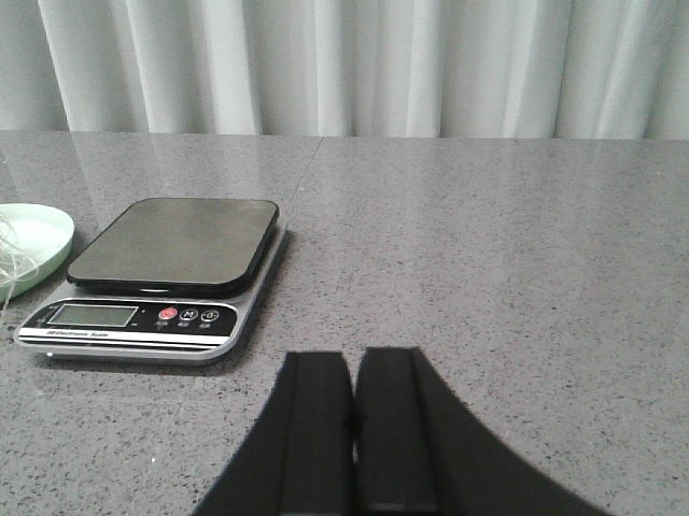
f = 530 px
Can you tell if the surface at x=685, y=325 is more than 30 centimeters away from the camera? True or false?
True.
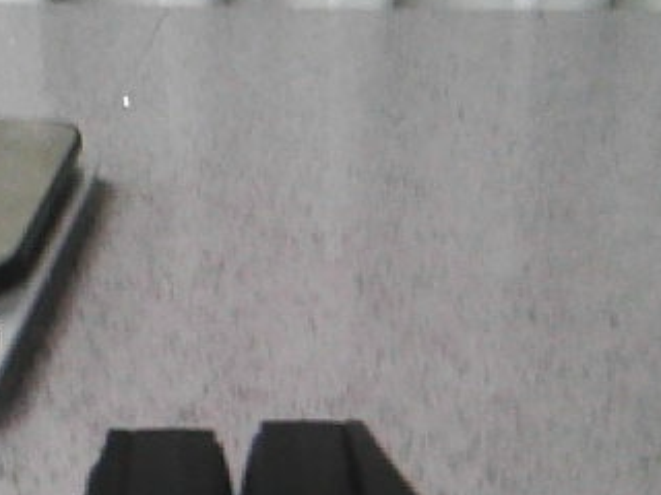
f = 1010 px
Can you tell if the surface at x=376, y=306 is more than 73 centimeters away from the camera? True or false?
False.
